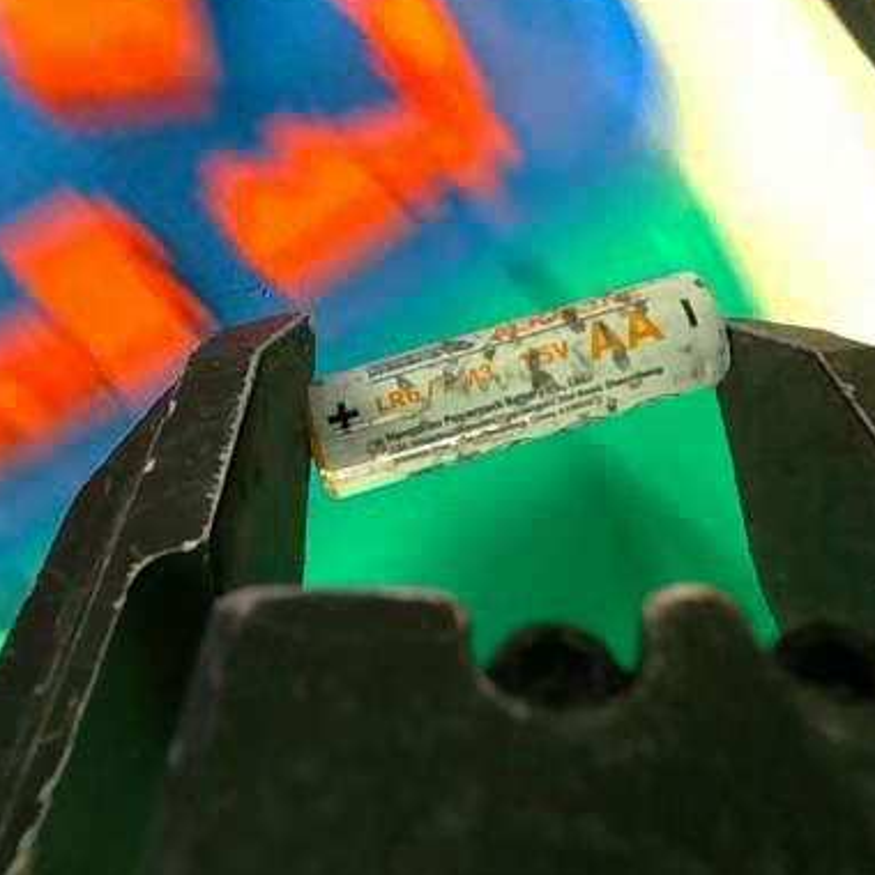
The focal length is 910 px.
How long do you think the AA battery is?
5 cm
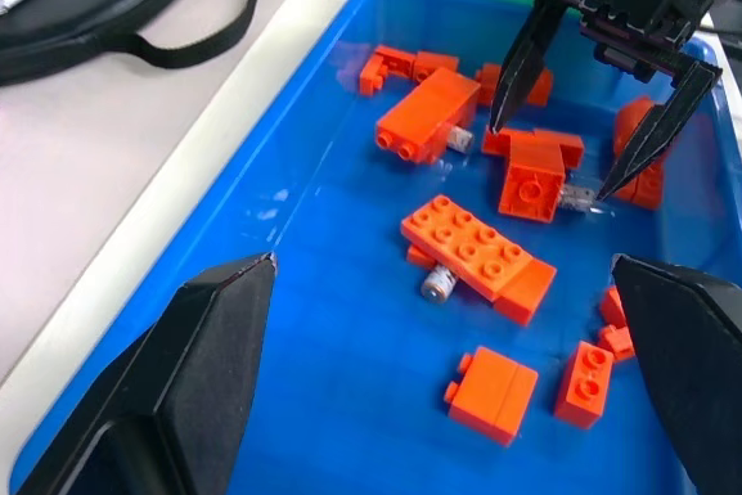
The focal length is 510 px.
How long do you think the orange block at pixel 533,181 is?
4 cm
